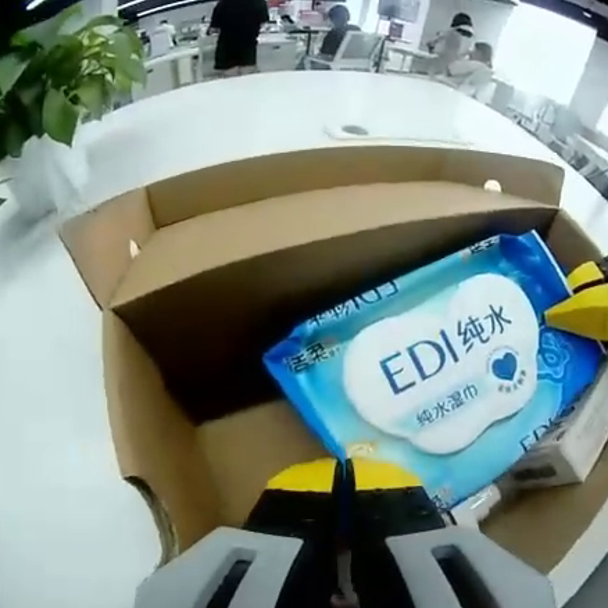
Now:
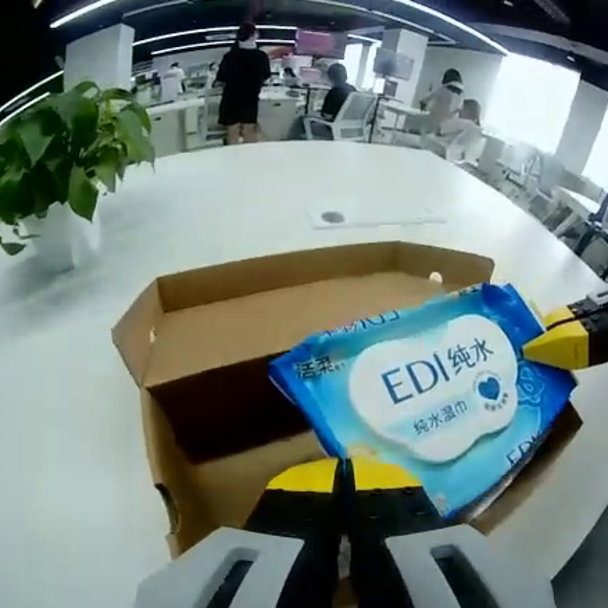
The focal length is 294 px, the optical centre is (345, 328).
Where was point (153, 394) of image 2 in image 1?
[123, 320]
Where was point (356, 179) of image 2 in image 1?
[373, 101]
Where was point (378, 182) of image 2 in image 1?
[397, 105]
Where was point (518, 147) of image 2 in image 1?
[529, 95]
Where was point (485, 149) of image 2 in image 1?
[495, 93]
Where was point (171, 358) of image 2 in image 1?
[155, 267]
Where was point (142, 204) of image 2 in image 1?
[134, 137]
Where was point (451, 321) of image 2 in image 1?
moved
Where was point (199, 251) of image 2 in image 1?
[199, 168]
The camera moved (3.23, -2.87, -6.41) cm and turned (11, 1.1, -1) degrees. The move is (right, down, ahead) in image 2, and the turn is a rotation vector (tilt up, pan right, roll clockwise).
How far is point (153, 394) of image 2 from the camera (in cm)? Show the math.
Match in image 1: (123, 320)
Lens distortion: too large to triangulate
Estimated depth ≈ 15.3 cm
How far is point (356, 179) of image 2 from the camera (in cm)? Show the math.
Match in image 1: (373, 101)
Lens distortion: too large to triangulate
Estimated depth ≈ 64.2 cm
